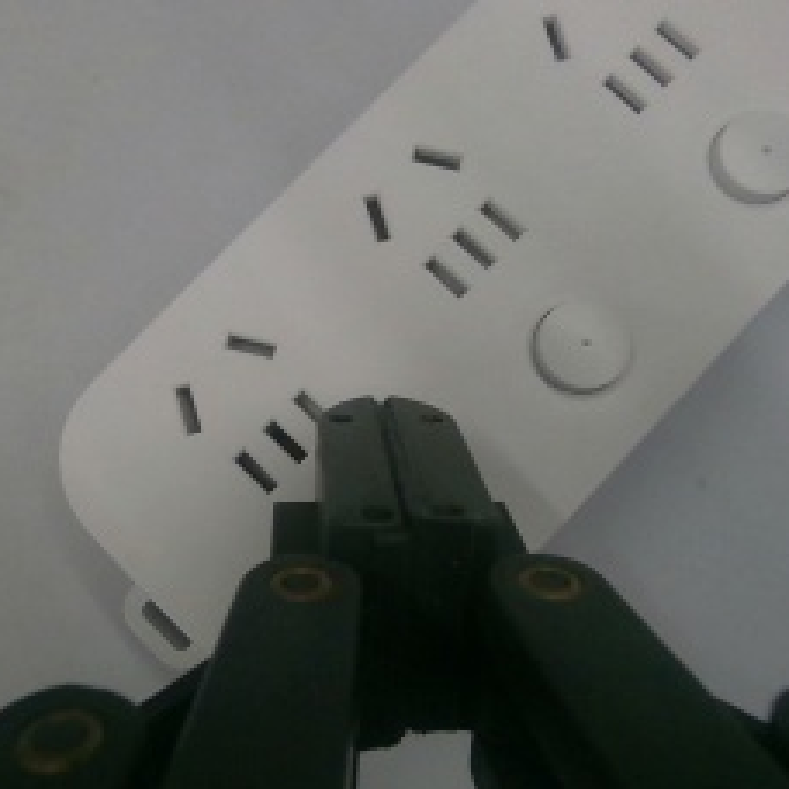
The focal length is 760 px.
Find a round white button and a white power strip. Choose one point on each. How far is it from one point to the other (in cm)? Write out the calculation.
Round white button: at (763, 147), depth ~ 11.7 cm
White power strip: at (517, 257), depth ~ 11.7 cm
Gap across the image ~ 4.2 cm
Depth gap = 11.7 - 11.7 = 0.0 cm
Total distance = sqrt(gap across the image**2 + depth gap**2) = sqrt(4.2**2 + 0.0**2) = 4.2 cm
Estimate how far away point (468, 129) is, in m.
0.12
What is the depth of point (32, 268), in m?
0.15
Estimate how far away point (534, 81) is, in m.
0.12
